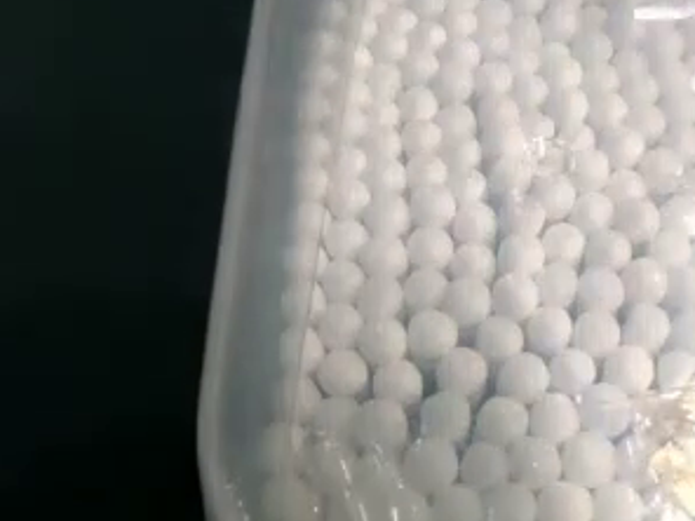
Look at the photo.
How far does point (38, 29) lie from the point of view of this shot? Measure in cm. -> About 25.3 cm.
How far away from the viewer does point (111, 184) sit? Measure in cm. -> Looks like 22.1 cm.
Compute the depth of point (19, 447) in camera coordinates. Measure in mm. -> 189 mm.
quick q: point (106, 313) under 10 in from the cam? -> Yes.
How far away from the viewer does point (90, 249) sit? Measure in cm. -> That's 21.3 cm.
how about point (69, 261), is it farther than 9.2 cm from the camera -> Yes.
